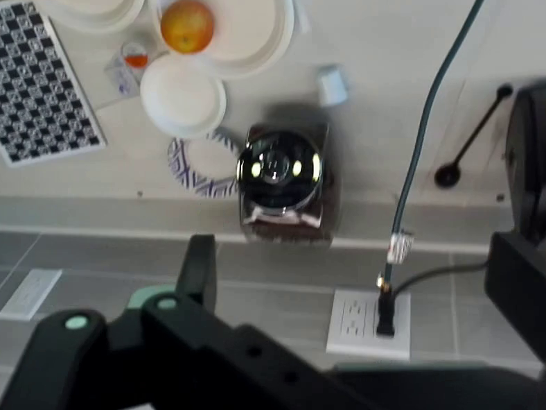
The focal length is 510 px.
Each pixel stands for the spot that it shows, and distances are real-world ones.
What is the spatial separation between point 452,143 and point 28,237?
0.834m

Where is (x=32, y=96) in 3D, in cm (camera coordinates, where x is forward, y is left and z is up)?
(88.5, 42.7, 19.3)

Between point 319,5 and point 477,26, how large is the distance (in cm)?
19.4

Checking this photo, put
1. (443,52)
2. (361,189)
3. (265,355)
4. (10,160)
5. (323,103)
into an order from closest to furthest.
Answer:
(265,355) < (443,52) < (323,103) < (361,189) < (10,160)

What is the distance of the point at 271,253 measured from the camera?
909 mm

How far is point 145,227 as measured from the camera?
0.984 m

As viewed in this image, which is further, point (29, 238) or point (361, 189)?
point (29, 238)

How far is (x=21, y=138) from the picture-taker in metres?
0.957

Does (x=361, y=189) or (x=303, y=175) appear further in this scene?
(x=361, y=189)

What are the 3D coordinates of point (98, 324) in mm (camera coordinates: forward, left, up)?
(107, 37, -25)

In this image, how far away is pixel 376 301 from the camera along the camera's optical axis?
0.816 meters

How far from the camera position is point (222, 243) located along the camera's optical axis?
942 millimetres

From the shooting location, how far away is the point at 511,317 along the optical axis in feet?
0.491

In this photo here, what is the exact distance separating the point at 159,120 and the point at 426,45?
41.2 cm

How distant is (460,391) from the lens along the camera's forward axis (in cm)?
9.2

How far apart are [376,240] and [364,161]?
15.7 cm

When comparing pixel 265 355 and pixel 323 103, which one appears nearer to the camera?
pixel 265 355

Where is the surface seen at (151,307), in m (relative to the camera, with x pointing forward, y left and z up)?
(0.113, 0.027, -0.023)

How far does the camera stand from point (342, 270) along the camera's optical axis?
86.7cm

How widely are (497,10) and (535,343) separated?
570 millimetres

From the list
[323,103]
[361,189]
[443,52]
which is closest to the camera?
[443,52]

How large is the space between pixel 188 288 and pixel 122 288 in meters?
0.837

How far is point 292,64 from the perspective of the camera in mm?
703
